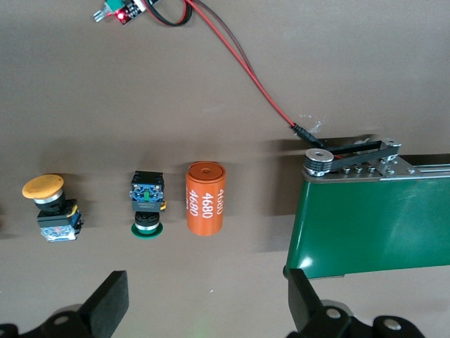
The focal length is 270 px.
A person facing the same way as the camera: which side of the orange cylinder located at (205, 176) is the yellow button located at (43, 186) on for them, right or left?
left
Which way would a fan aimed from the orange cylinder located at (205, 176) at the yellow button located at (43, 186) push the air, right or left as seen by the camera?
left
